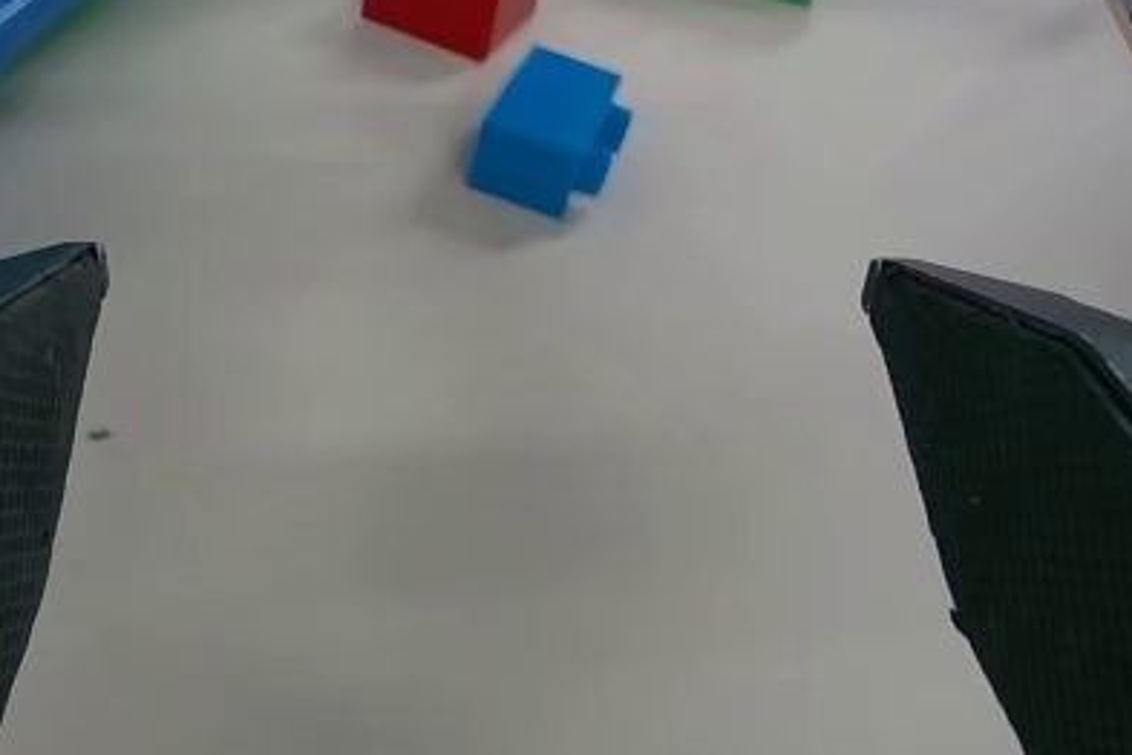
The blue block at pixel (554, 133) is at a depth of 20.0 cm.
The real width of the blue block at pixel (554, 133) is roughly 2.4 cm.
